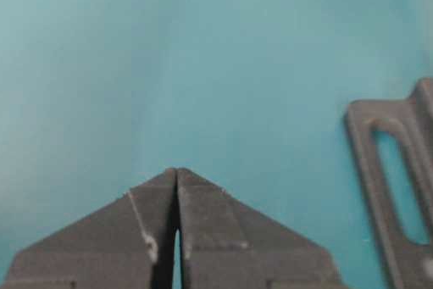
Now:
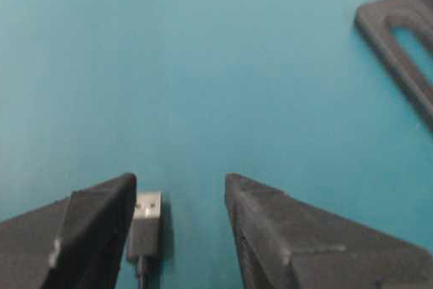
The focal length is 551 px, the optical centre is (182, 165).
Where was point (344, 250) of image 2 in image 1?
on the gripper
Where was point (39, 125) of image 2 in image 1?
[15, 139]
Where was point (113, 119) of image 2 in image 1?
[84, 152]
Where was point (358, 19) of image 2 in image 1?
[347, 114]
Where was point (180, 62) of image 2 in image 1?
[166, 111]
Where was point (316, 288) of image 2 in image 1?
on the gripper
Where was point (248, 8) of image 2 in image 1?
[249, 74]
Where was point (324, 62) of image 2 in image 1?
[301, 149]
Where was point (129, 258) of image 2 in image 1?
out of view
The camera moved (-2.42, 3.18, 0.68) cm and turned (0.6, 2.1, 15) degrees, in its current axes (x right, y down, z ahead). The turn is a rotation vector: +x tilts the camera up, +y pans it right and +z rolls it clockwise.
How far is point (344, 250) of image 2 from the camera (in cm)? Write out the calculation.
In image 1: it moves with the camera, so can't triangulate
Depth by eye ≈ 8.4 cm
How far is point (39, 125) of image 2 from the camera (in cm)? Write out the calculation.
In image 1: (15, 139)
Lens distortion: small
With the camera's turn undone = (15, 139) rotated by (-0.6, -2.1, -15) degrees = (-7, 192)
Disparity in y = 192 - 125 = 67 px
Pixels from centre = 192 - 165 = 27 px
Depth = (focal length × move down - pixels from centre × move ahead) / disparity = (551 × 3.18 - 27 × 0.68) / 67 = (1752.18 - 18.36) / 67 = 1733.82 / 67 = 25.9 cm
